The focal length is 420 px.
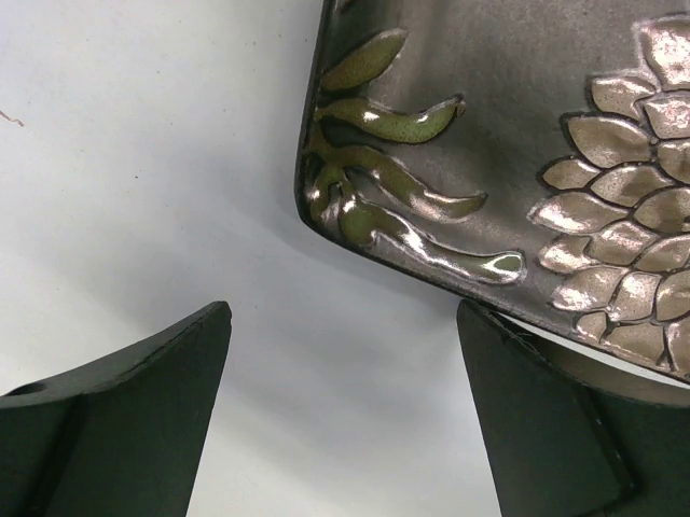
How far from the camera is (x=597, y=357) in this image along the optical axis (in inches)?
5.40

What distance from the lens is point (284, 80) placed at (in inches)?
5.17

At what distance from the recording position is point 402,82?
0.370ft

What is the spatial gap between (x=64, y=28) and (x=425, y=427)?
19.6 cm

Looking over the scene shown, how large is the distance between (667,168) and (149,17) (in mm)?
158

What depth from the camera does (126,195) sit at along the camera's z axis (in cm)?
15.8

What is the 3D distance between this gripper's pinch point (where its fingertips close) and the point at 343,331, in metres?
0.018

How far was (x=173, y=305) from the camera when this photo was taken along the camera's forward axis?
6.86 inches

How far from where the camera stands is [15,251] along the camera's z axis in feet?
0.583

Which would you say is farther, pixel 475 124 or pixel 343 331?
pixel 343 331

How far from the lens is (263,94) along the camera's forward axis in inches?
5.28

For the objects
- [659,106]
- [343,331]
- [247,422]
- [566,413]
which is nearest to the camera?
[566,413]

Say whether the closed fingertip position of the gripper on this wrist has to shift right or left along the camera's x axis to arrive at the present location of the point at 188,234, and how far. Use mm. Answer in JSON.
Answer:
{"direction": "left", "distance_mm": 59}

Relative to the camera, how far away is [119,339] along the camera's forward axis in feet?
0.615

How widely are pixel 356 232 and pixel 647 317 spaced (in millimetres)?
93

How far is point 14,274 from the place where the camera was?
0.183 m

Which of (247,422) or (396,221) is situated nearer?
(396,221)

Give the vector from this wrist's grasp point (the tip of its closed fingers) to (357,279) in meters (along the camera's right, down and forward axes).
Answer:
(0.005, -0.011, 0.005)

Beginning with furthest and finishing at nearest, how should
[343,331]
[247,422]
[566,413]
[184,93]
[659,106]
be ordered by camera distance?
[247,422] > [343,331] > [184,93] > [659,106] > [566,413]

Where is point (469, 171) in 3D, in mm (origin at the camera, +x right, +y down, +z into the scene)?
(35, -26, 122)

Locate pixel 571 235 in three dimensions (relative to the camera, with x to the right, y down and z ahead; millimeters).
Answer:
(66, -8, 124)

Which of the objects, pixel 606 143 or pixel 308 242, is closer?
pixel 606 143

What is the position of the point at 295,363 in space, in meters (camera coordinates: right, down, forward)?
(-0.022, 0.042, 0.175)

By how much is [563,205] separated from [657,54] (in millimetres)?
42

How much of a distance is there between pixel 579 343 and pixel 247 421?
14.3cm

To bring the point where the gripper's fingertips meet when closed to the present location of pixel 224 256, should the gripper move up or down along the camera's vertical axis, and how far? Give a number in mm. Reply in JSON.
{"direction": "up", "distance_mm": 20}

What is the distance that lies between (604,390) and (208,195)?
132 millimetres
